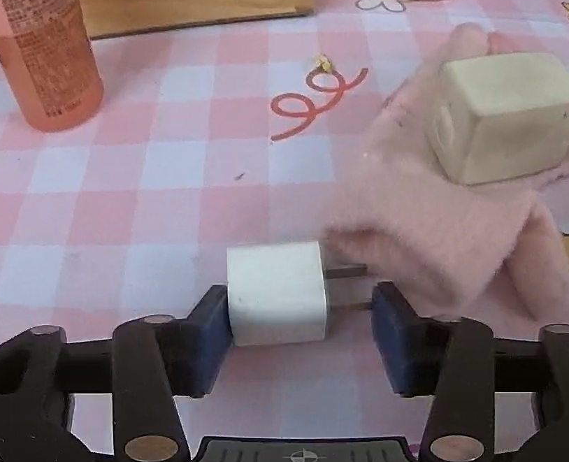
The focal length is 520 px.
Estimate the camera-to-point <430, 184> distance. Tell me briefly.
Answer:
Its depth is about 17.2 centimetres.
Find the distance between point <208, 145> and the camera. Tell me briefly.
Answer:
Its depth is about 21.8 centimetres.
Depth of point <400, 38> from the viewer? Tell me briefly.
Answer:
That's 26.1 centimetres.
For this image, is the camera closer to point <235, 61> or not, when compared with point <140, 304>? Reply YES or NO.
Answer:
NO
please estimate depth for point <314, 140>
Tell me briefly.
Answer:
21.8 centimetres.
